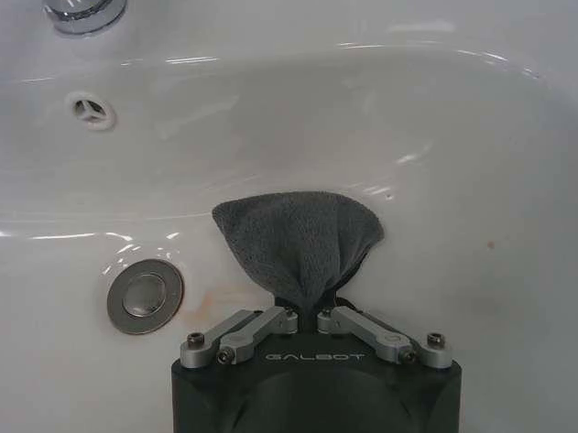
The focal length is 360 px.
Operator: farther from camera: point (241, 157) or point (485, 75)?
Robot: point (241, 157)
Operator: What's farther from the viewpoint: point (516, 215) or point (150, 150)?
Robot: point (150, 150)
Operator: Check if point (17, 213) is closer to camera than point (517, 51). Answer yes or no.
Robot: no
Operator: From the camera, how far is point (128, 370)?
Robot: about 24.9cm
Operator: What distance is there between point (17, 213) and point (241, 157)?
Robot: about 18.8cm
Operator: Between point (517, 51) and point (128, 370), what's the distance?
Robot: about 30.7cm
Operator: Q: distance between point (485, 75) and point (150, 150)?
Robot: about 20.8cm
